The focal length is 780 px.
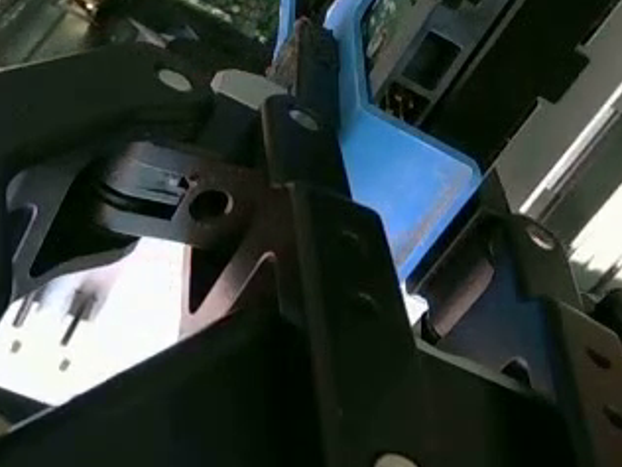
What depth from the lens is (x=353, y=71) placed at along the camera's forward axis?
139 millimetres

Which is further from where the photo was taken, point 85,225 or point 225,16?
point 225,16

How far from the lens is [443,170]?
130 millimetres

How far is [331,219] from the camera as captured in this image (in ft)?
0.304

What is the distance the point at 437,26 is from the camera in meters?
0.129

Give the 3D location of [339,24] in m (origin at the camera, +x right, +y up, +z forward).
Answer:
(0.006, 0.044, 0.160)

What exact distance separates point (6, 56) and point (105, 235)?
0.257 m

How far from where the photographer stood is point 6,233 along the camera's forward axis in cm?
7.5

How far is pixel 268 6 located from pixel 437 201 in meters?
0.334

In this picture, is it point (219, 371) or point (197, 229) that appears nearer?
point (219, 371)

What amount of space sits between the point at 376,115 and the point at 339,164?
2.1 centimetres

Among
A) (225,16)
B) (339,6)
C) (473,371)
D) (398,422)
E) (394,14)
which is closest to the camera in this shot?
(398,422)

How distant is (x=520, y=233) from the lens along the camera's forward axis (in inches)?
4.99

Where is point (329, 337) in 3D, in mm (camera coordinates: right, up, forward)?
(2, -10, 77)

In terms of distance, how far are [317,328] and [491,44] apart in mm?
74

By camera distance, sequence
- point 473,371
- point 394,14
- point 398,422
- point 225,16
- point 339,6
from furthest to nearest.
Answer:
point 225,16, point 339,6, point 394,14, point 473,371, point 398,422

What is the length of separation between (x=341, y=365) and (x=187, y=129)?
4.6cm

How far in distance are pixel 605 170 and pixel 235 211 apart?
9.98 inches

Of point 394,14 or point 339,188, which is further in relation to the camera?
point 394,14

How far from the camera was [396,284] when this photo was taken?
8.9 cm

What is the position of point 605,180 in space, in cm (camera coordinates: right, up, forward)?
(12.4, 2.3, 32.5)

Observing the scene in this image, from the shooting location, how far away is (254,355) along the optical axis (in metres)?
0.080

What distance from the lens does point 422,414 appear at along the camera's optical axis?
7.5 cm
